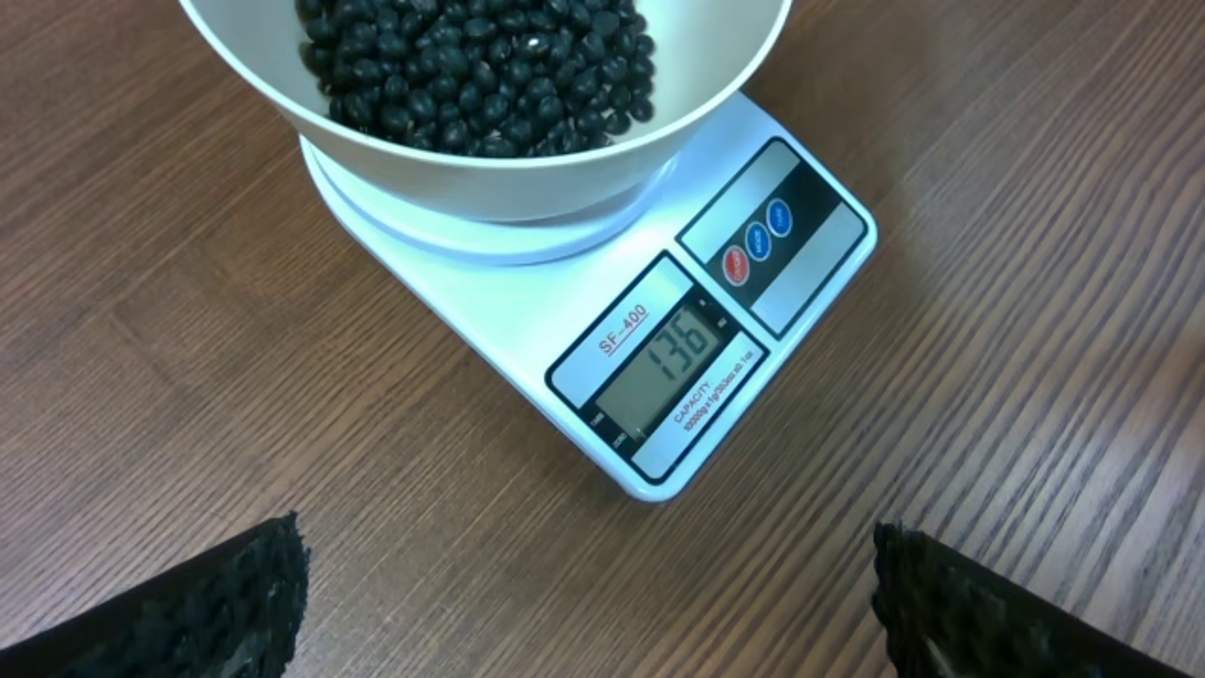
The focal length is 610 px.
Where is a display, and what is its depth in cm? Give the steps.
Pixel: (667, 364)
Endpoints: (617, 422), (705, 322)
Span in the image = √((705 - 617)² + (422 - 322)²) = 133 px
Actual span ≈ 5.0 cm
Distance = focal length · actual span / span in the image = 610 · 5.0 / 133 = 22.9 cm
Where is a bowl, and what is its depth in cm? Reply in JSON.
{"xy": [712, 34], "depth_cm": 20.5}
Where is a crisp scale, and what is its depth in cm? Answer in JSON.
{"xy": [642, 304], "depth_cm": 22.3}
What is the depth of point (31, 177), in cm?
22.9
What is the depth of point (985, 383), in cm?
25.9
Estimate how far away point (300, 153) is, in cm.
24.5
